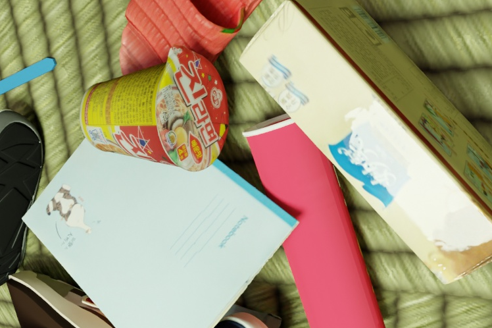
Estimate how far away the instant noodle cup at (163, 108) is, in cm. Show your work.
Endpoints: (81, 108), (228, 108)
Actual size ≈ 13.5 cm
Size in the image = 228 - 81 = 147 px
Focal length ≈ 600 px
Distance = focal length * actual size / size in the image = 600 * 13.5 / 147 = 55.1 cm
